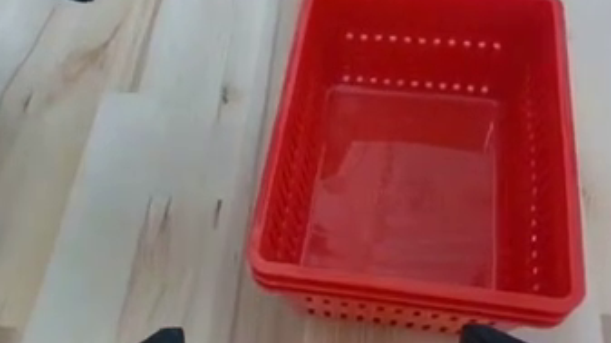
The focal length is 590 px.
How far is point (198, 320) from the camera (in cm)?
27.8
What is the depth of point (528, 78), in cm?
27.4
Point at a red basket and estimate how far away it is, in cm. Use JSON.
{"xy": [416, 235], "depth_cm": 28.5}
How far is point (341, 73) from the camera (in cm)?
31.1
